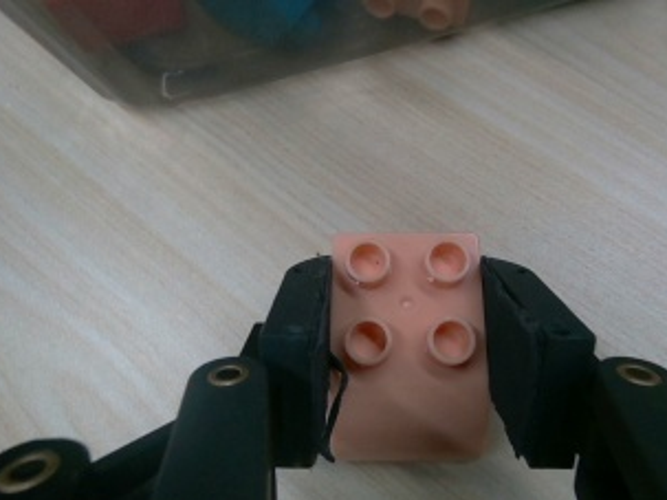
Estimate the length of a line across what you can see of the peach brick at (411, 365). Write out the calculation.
True span ≈ 4.3 cm
Opposite edges: (411, 234), (411, 461)
Span in the image = 461 - 234 = 227 px
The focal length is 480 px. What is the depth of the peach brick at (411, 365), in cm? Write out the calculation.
Distance = focal length × true span / span in the image = 480 × 4.3 / 227 = 9.1 cm
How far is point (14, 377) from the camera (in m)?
0.122
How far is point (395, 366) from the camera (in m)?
0.089
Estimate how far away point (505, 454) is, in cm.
10.8
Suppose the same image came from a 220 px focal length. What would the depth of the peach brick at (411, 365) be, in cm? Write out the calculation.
Distance = focal length × true span / span in the image = 220 × 4.3 / 227 = 4.2 cm
